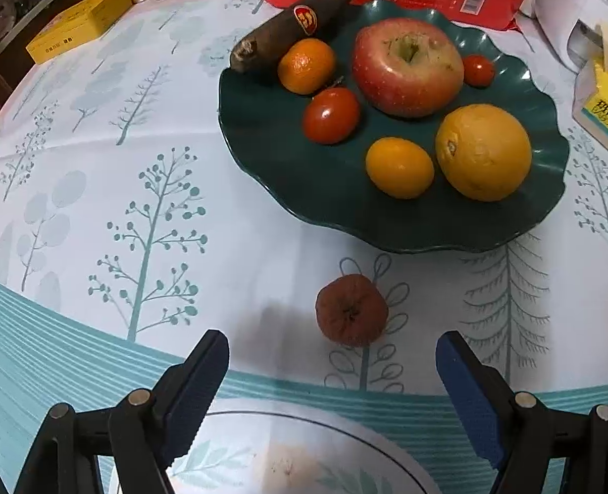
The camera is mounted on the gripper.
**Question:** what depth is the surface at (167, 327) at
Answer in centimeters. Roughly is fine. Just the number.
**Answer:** 15

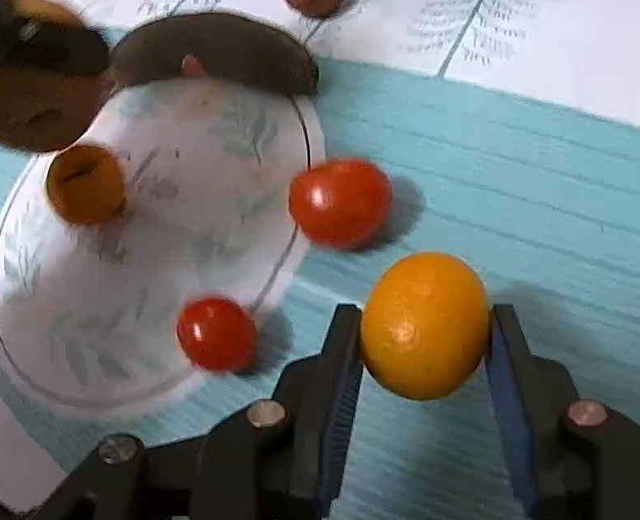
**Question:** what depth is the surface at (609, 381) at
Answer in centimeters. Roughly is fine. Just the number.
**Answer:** 13

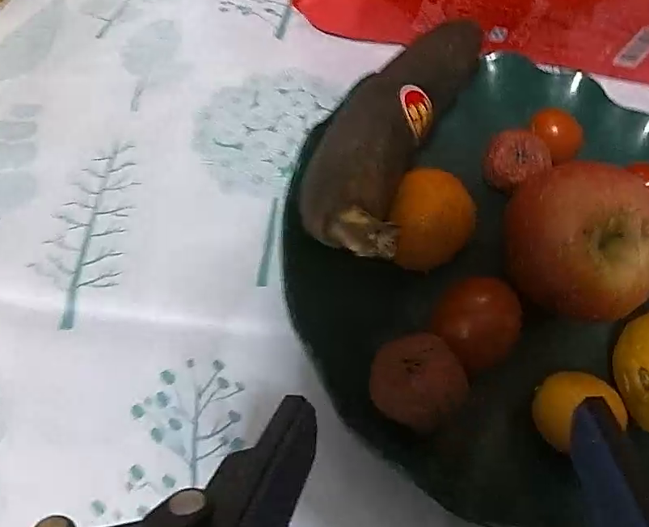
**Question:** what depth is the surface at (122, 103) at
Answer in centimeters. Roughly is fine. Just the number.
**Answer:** 24

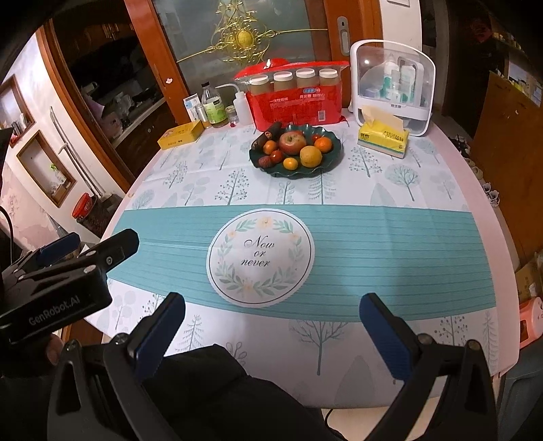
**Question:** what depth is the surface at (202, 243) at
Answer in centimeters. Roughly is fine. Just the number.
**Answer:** 41

